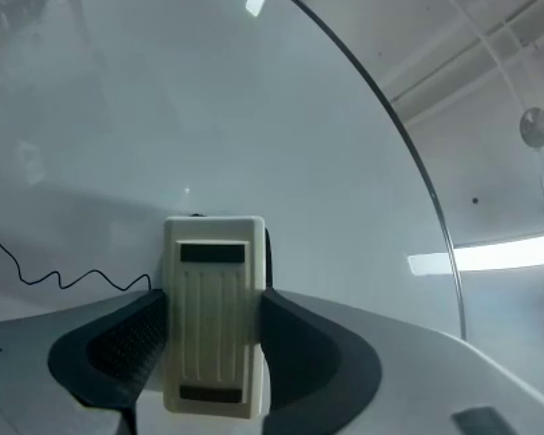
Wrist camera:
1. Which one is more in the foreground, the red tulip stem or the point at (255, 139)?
The camera can't see the red tulip stem from here.
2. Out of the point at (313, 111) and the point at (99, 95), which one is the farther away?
It would be the point at (313, 111).
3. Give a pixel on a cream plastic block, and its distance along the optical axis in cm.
(215, 260), 9.3cm
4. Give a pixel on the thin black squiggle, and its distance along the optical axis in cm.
(58, 276), 7.8cm
